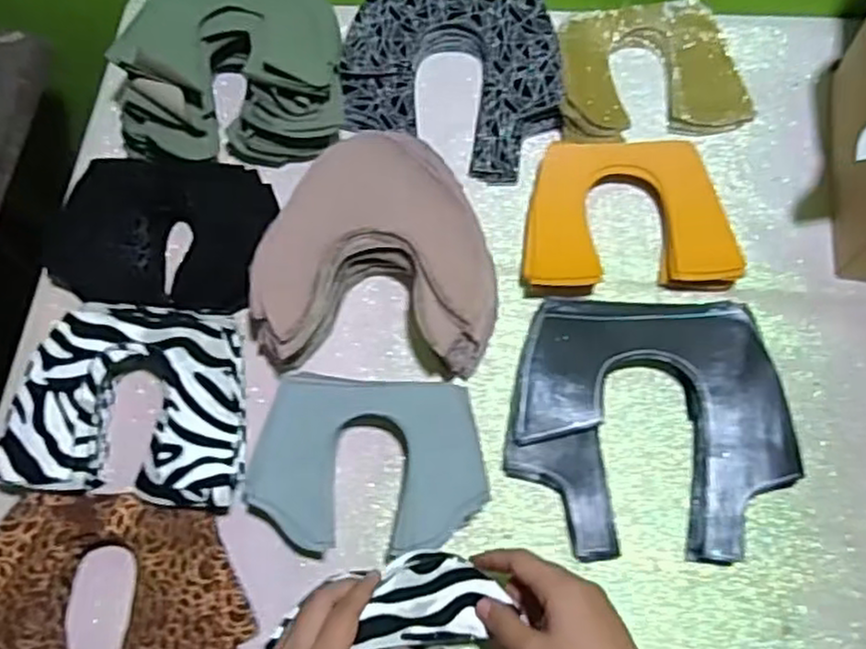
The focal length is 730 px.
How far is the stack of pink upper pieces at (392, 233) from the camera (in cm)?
55.8
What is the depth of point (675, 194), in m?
0.57
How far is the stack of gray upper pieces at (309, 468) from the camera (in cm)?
51.5
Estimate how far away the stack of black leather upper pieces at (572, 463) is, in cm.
52.0
